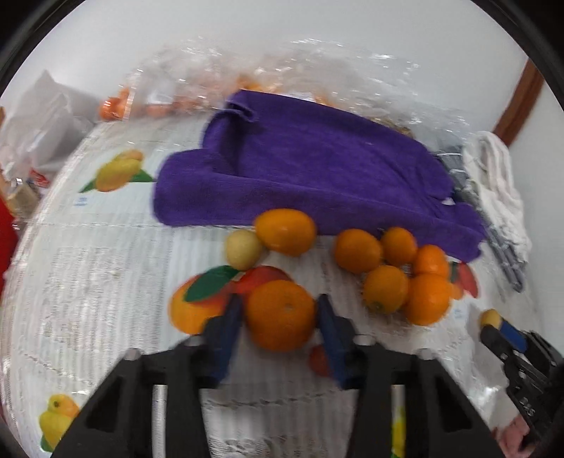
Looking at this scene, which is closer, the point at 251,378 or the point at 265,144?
the point at 251,378

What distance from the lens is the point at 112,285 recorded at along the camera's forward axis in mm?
112

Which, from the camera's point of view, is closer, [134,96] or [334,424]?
[334,424]

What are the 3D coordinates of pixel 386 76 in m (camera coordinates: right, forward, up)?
(0.188, 0.258, 0.294)

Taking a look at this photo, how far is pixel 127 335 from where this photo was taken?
99 millimetres

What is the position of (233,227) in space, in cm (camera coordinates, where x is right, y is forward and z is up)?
(-3.3, 15.8, 1.2)

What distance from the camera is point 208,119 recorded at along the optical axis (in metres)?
0.24

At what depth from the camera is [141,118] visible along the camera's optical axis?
0.22m

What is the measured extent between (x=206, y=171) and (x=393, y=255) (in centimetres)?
15.2

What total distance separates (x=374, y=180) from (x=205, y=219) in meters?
0.19

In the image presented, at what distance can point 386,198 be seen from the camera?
0.714 feet

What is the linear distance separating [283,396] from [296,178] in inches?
6.99

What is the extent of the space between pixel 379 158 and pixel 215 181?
0.24m

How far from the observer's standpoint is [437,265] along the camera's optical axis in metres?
0.15

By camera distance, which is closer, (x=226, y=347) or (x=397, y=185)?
(x=226, y=347)

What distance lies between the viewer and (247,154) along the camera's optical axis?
0.21m

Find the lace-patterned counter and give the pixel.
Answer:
(88, 282)

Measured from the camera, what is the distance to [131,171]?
16.9 centimetres
